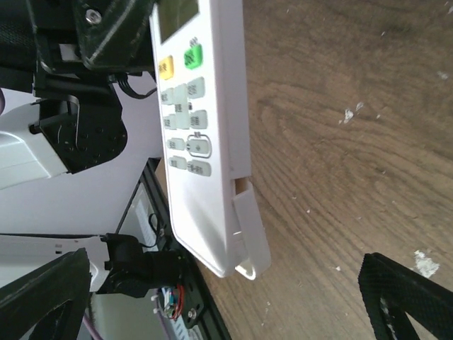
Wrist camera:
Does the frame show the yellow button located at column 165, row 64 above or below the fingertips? above
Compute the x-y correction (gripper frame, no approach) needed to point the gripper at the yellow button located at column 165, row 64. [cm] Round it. 3 to the left; 6 up
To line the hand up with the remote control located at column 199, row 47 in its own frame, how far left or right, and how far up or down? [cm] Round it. 1 to the left; 7 up
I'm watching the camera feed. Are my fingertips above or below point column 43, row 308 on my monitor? above
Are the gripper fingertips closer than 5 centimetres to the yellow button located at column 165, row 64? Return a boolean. false
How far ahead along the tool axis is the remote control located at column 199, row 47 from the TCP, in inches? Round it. 1
